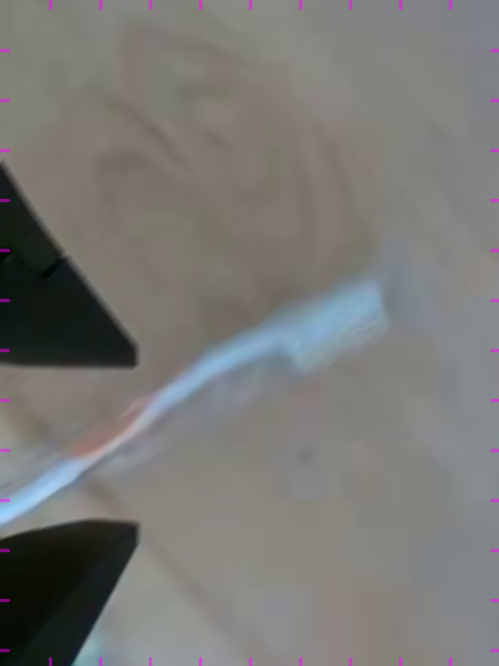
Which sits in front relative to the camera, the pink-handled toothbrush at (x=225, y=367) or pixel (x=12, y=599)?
pixel (x=12, y=599)
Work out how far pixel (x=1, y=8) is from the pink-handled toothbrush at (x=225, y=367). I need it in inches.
4.6
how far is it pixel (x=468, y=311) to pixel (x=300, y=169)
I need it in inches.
2.3
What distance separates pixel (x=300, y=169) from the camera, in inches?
6.4
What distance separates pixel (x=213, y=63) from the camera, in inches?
6.3
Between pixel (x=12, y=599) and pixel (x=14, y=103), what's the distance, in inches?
5.7
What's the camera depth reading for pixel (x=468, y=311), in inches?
6.4
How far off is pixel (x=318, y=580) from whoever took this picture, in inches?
7.5
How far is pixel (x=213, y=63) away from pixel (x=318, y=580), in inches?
6.2
